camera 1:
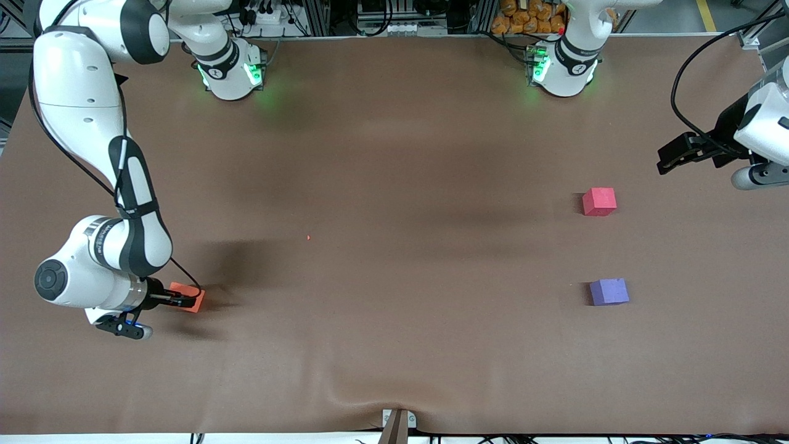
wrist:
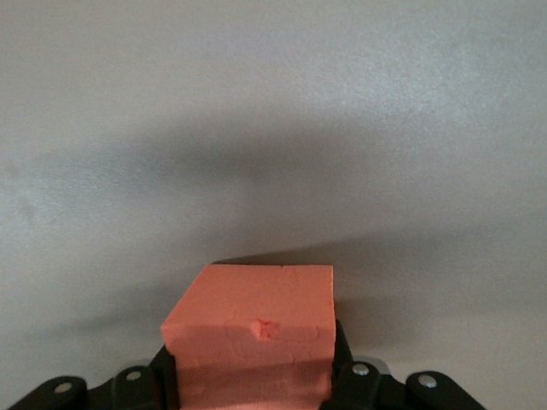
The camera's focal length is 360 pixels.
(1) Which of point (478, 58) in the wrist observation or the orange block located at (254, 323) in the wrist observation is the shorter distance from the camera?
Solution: The orange block located at (254, 323) in the wrist observation.
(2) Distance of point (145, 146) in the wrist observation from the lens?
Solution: Around 172 millimeters.
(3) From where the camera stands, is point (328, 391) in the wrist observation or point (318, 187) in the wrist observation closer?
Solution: Point (328, 391) in the wrist observation.
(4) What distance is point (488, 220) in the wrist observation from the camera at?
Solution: Around 157 millimeters.
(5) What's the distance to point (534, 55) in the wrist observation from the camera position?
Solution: Around 141 millimeters.
